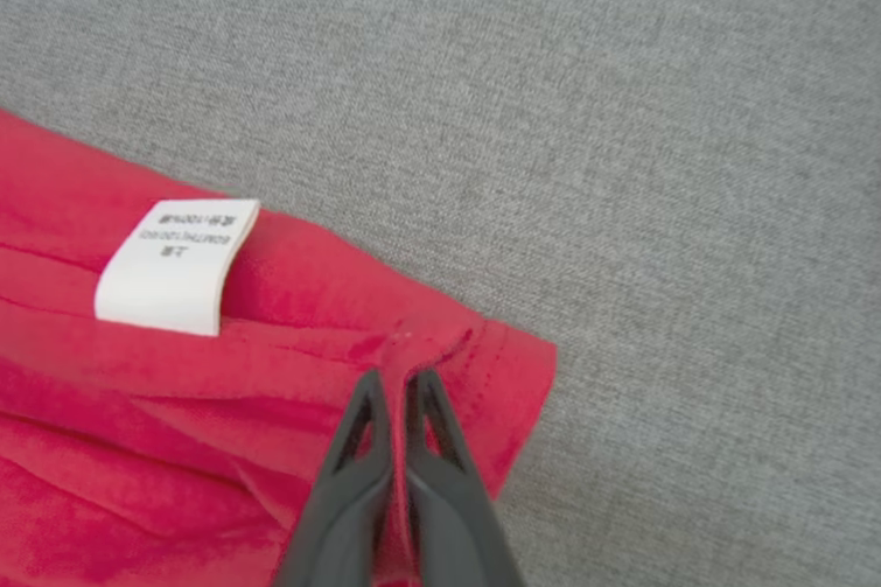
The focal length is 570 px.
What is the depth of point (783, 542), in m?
0.129
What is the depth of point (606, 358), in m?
0.134
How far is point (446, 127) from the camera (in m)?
0.141
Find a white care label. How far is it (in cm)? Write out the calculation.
Pixel: (175, 264)
Edges: (151, 328), (194, 199)
Apparent size = √((194 - 151)² + (328 - 199)²) = 136 px
Physical size ≈ 3.1 cm
Distance = focal length × physical size / apparent size = 570 × 3.1 / 136 = 13.0 cm
